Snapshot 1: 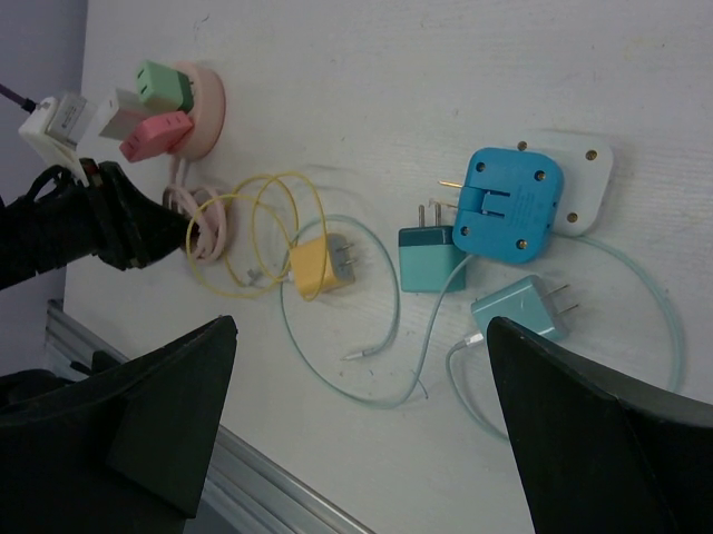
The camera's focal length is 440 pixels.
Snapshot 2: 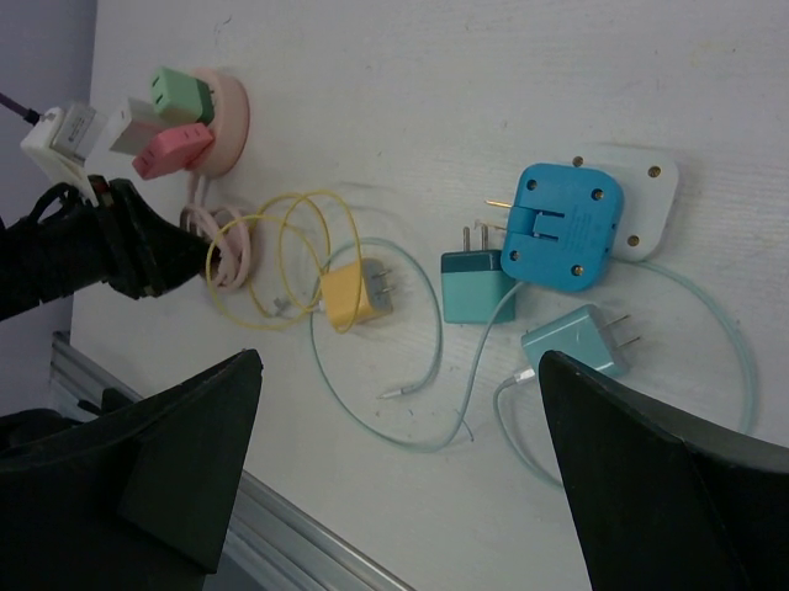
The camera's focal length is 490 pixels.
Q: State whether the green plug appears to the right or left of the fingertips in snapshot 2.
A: left
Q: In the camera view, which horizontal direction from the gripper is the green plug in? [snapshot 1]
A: left
